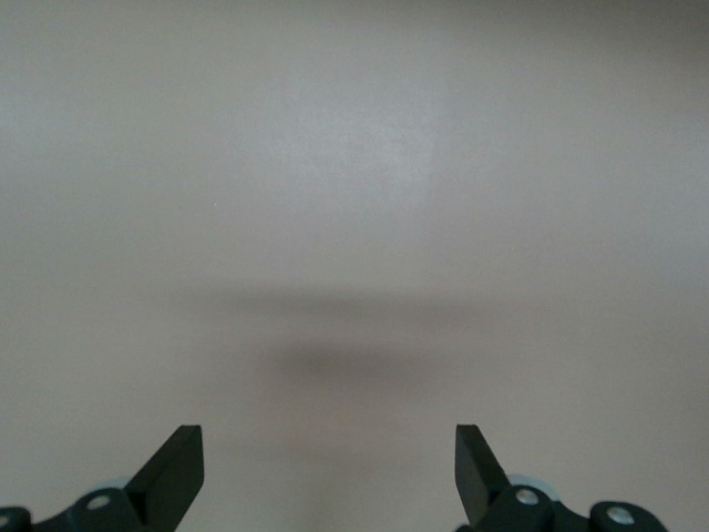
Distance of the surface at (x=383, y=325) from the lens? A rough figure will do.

roughly 55 centimeters

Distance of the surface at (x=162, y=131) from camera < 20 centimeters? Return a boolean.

false

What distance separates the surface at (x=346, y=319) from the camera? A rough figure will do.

roughly 54 centimeters

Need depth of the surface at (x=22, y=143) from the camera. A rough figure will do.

roughly 51 centimeters

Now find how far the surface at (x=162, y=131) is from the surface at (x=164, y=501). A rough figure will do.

roughly 48 centimeters

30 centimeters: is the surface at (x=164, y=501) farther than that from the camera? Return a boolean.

false

